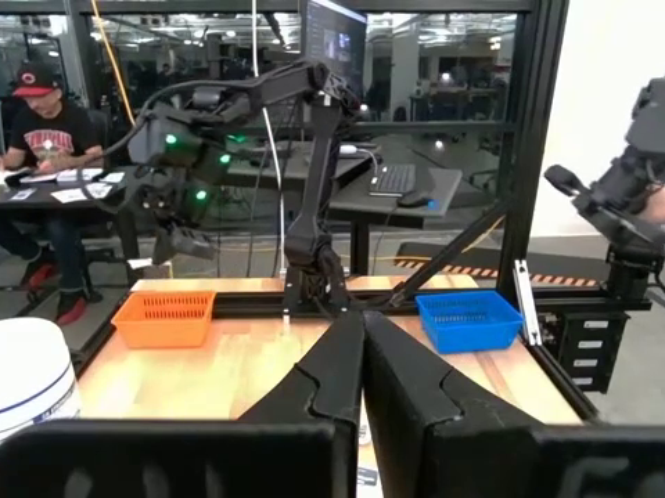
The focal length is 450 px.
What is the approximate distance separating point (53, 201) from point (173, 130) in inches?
59.83

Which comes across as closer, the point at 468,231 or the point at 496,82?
the point at 468,231

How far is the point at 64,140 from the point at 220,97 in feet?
6.859

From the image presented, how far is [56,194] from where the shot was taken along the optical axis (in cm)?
184.3

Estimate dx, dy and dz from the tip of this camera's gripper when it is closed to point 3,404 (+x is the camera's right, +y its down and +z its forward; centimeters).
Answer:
(-26.9, 10.4, 23.6)

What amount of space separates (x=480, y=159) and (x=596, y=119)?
80.9 cm

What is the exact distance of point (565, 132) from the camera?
3.115 metres

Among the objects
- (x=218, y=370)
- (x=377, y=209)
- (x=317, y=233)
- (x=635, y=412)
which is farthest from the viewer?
(x=635, y=412)

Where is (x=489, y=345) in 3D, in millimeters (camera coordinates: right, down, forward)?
(257, 158, 737)

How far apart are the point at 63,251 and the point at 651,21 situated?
3737mm

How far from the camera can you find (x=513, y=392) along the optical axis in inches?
25.37

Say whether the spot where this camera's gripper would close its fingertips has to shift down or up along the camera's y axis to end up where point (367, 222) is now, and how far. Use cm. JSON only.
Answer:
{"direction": "up", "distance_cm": 9.5}

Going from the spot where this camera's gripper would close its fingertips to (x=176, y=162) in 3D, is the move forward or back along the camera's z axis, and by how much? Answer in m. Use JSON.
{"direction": "forward", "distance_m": 0.447}

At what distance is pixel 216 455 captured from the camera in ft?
0.113

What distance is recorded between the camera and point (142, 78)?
10.386 feet

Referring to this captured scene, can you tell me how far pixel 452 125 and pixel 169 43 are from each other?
213.7 centimetres

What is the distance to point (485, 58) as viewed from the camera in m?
3.306

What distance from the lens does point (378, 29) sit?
3216mm

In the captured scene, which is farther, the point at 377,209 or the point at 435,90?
the point at 435,90

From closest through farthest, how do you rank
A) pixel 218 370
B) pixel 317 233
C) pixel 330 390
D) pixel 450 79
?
pixel 330 390, pixel 218 370, pixel 317 233, pixel 450 79

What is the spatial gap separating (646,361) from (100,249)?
309.6 centimetres

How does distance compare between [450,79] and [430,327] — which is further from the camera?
[450,79]

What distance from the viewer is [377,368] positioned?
83 millimetres

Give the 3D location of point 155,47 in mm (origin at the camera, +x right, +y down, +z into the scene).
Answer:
(-1239, -1413, 3108)

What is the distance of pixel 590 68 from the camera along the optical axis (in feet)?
9.743

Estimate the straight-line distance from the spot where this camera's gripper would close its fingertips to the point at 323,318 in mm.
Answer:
724

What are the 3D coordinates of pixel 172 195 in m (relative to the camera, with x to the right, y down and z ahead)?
(-0.206, -0.069, 0.573)
